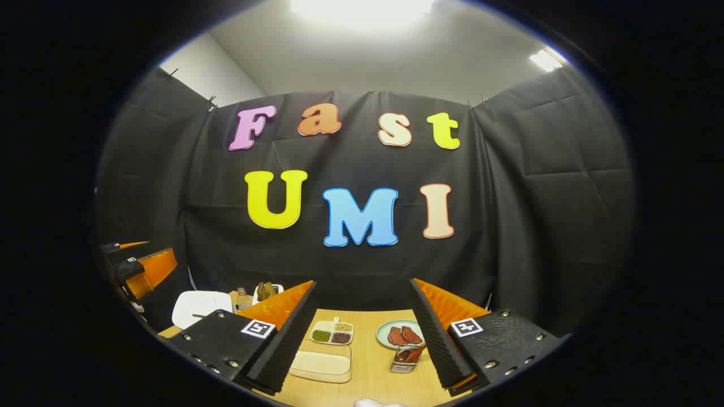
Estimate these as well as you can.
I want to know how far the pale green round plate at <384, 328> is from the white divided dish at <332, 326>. 20.3 cm
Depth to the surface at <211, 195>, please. 75.2 cm
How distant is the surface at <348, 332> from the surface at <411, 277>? 42.4 cm
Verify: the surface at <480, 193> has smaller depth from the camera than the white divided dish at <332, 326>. nope
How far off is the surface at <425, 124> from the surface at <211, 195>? 129.8 cm
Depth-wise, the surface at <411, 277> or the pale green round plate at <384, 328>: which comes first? the pale green round plate at <384, 328>
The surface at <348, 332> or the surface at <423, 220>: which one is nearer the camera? the surface at <348, 332>
